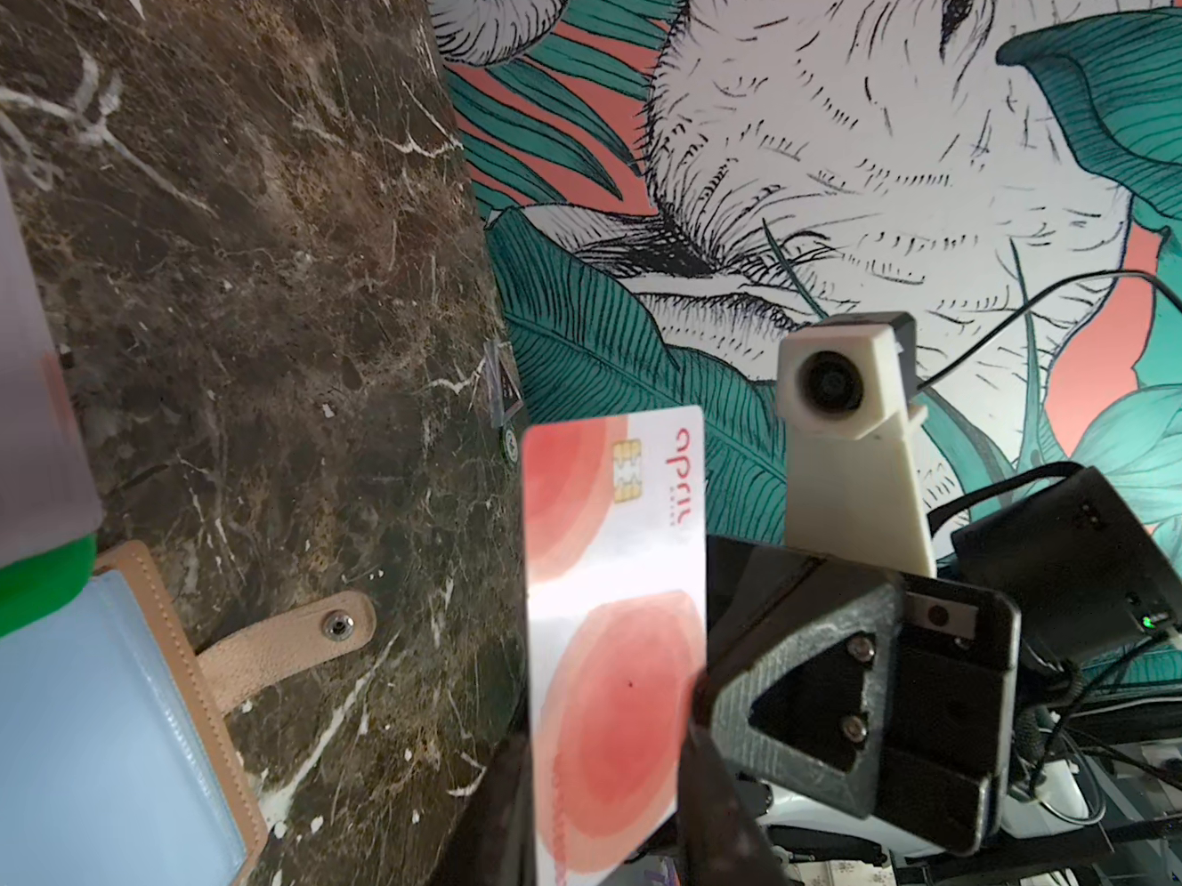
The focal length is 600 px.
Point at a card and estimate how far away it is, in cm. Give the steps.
Location: (613, 473)
Endpoints: (611, 417), (626, 856)
Size in the image = √((626 - 611)² + (856 - 417)²) = 439 px
Physical size ≈ 7.7 cm
Distance from the camera = focal length · physical size / size in the image = 600 · 7.7 / 439 = 10.5 cm
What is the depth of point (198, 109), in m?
0.23
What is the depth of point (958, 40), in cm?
52.9
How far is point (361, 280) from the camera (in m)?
0.33
